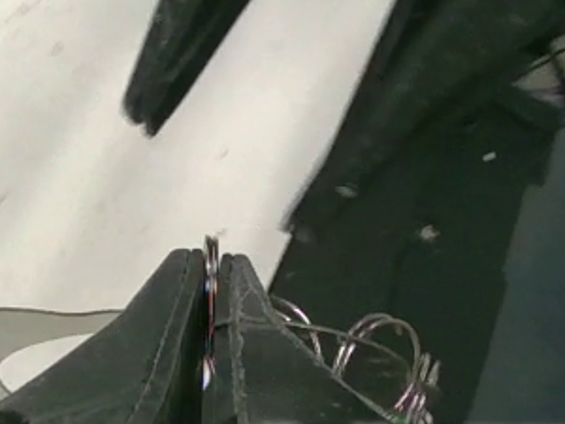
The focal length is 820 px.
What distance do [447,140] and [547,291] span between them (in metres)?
0.112

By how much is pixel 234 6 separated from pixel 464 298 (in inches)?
13.80

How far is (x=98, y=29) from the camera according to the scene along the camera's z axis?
496 mm

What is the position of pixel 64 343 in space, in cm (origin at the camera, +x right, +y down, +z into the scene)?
(-11.5, 6.9, 42.9)

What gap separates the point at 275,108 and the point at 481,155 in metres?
0.138

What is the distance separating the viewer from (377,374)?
1.529 feet

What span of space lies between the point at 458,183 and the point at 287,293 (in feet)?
0.445

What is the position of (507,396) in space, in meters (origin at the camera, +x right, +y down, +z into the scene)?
(0.130, 0.106, 0.484)

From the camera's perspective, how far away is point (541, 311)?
50.9 cm

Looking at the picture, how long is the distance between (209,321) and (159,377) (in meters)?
0.043

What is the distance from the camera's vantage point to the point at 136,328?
0.102m

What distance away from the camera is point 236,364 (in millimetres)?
93

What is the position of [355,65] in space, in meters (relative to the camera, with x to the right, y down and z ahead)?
(0.047, -0.097, 0.536)

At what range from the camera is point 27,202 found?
449 mm

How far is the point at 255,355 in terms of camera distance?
9.4cm

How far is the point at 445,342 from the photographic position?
0.484 m

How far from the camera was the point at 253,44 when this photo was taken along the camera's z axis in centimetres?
52.1
